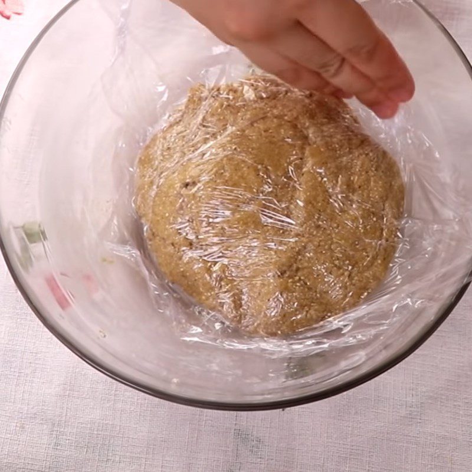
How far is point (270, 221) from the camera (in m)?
0.503
